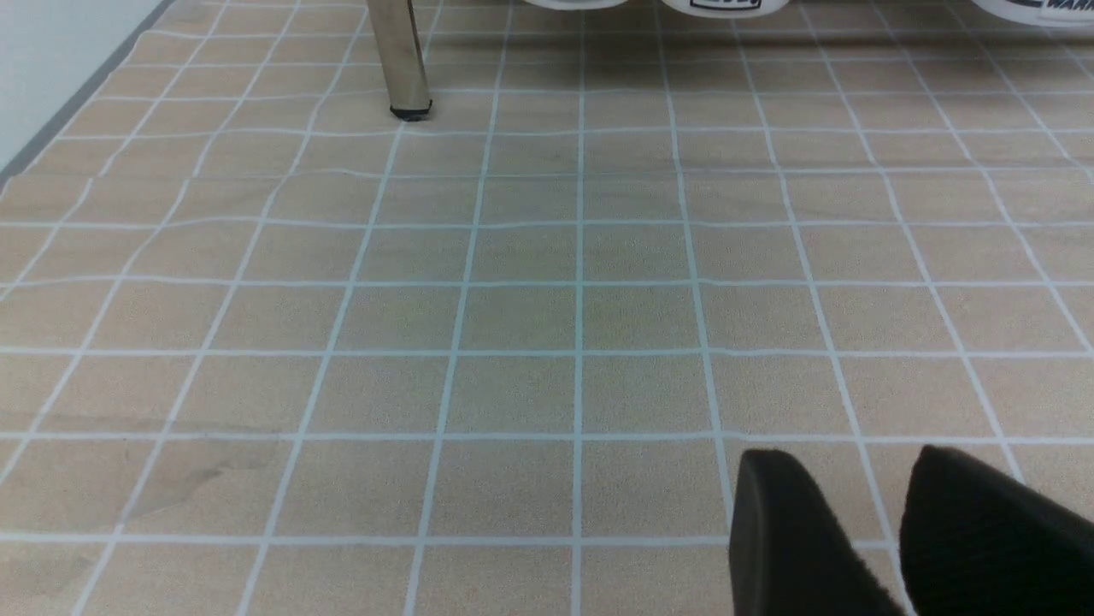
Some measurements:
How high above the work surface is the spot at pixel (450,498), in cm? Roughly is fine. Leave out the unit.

0

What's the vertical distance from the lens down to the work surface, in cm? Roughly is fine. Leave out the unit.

21

